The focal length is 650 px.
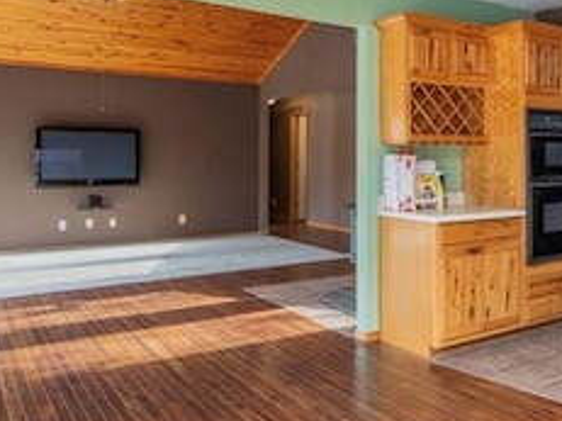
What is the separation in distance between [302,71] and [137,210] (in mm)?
3045

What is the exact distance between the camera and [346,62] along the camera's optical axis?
8.91 m

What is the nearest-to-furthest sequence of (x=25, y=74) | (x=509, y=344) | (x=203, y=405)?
(x=203, y=405) → (x=509, y=344) → (x=25, y=74)

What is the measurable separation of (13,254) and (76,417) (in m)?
5.90

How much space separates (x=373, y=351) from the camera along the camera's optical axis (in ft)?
14.0

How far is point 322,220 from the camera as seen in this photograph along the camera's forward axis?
423 inches

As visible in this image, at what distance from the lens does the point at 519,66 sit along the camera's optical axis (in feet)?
13.8

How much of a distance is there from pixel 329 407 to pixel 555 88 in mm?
2706

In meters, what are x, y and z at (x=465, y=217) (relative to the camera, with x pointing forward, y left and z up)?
(4.00, -1.20, -0.05)

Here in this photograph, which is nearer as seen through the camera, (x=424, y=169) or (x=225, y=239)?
(x=424, y=169)

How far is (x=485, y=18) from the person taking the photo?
16.0ft

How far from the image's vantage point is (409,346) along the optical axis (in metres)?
4.20

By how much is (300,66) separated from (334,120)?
994 mm

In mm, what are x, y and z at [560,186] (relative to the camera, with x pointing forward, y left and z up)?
(4403, -2049, 172)

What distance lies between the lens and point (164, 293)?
633 cm

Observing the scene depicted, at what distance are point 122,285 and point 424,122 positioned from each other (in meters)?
3.66

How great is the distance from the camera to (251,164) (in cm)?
1035

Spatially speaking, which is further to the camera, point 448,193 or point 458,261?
point 448,193

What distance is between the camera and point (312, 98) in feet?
34.7

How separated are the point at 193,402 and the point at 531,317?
2.33 metres

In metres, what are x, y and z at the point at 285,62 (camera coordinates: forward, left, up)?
(9.86, -0.15, 2.28)

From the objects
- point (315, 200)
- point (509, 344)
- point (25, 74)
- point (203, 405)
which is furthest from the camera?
point (315, 200)

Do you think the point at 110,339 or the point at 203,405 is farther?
the point at 110,339
